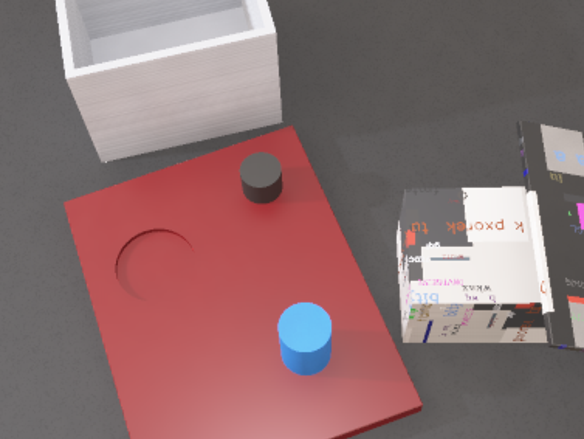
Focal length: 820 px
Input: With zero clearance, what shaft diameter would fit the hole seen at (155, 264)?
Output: 50 mm.
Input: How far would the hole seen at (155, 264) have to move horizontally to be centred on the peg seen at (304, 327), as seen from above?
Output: 108 mm.
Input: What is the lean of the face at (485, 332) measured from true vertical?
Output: 0°.
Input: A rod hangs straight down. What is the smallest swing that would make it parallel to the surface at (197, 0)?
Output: 0°.
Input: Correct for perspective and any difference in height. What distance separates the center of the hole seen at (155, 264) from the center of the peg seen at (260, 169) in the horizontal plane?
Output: 84 mm.
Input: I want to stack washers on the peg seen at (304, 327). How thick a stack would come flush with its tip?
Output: 37 mm.
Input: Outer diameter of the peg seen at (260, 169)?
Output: 26 mm.
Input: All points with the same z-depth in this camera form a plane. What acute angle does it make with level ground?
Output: 30°.
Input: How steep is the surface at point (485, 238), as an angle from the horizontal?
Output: 0°.
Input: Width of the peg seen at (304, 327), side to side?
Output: 28 mm.
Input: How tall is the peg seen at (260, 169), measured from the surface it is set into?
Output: 20 mm.
